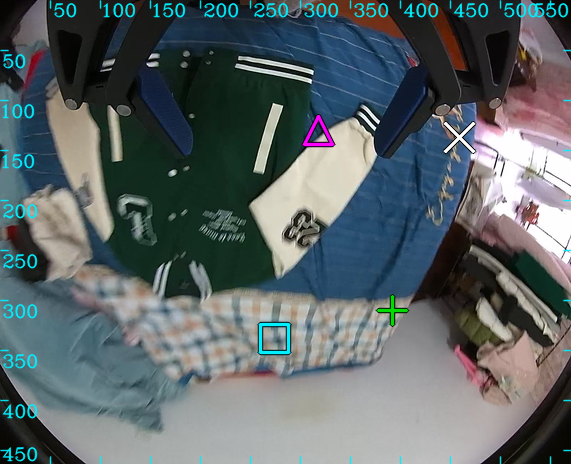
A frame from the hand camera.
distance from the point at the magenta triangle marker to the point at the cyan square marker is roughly 726mm
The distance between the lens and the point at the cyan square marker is 752mm.
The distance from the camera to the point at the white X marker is 475mm.
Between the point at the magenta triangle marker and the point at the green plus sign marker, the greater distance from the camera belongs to the point at the green plus sign marker.
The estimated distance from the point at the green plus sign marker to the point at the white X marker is 704mm.
